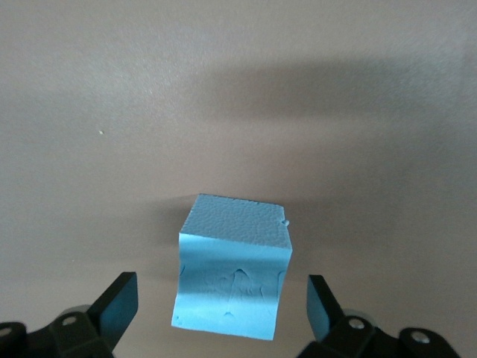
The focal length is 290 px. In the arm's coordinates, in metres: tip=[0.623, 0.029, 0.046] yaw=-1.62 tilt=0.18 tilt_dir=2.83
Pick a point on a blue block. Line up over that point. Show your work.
Blue block: pixel (234, 240)
Spot straight below the gripper: (222, 291)
Error right in the picture ≈ 0.008 m
Error up in the picture ≈ 0.039 m
Picture right, in the arm's axes = (cos(yaw), sin(yaw)) = (cos(-1.62), sin(-1.62)) = (-0.049, -0.999)
Picture up, in the arm's axes = (-sin(yaw), cos(yaw)) = (0.999, -0.049)
Move = error right · picture right + error up · picture up = 0.008 · (-0.049, -0.999) + 0.039 · (0.999, -0.049) = (0.039, -0.010) m
Goal = tip + move = (0.623, 0.029) + (0.039, -0.010) = (0.662, 0.019) m
Length of the move = √(0.039² + (-0.010)²) = 0.040 m
Lined up to begin with (within 0.02 m)? 0.040 ≥ 0.02, so no
